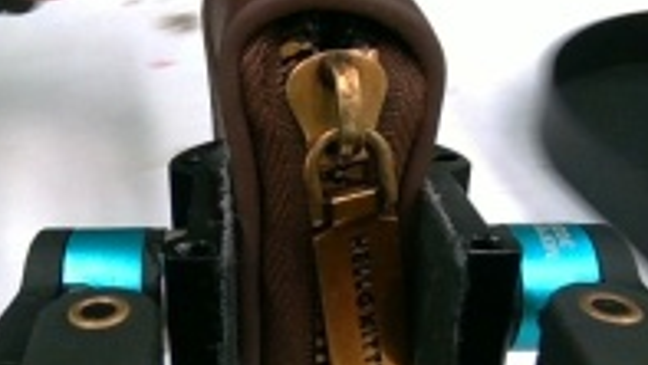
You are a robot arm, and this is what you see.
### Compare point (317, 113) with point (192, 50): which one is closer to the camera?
Point (317, 113)

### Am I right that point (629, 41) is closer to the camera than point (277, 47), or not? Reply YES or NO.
NO

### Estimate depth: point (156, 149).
Roughly 33.4 centimetres

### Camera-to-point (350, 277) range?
Roughly 9.1 centimetres

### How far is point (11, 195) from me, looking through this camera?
Roughly 30.8 centimetres

